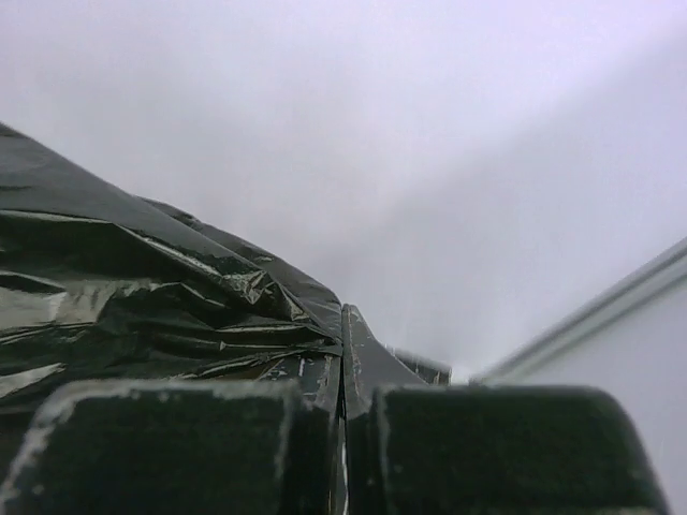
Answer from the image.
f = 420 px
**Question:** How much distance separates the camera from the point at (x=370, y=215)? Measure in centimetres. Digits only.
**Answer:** 48.7

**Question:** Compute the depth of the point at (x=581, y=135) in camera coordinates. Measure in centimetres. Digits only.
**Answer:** 37.4

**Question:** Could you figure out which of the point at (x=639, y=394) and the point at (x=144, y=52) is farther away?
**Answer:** point at (x=639, y=394)

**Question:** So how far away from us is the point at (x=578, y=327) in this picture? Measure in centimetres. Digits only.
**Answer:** 55.8

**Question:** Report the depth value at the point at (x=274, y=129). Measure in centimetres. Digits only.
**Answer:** 41.7

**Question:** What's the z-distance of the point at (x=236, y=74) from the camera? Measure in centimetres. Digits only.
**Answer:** 37.7

